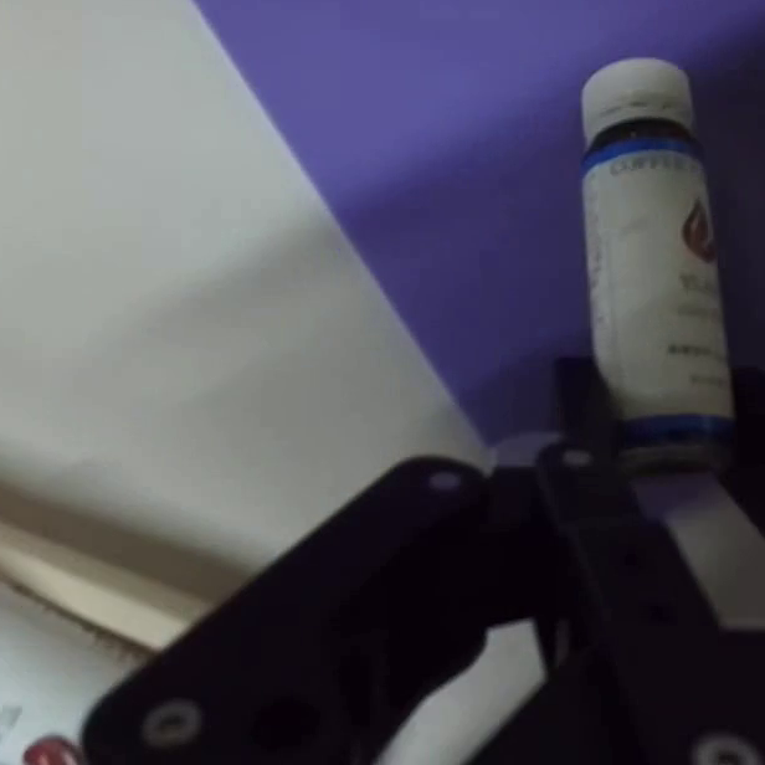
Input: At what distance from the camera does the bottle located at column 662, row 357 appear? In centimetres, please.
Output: 15.0
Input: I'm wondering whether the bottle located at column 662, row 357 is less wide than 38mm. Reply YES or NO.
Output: YES.
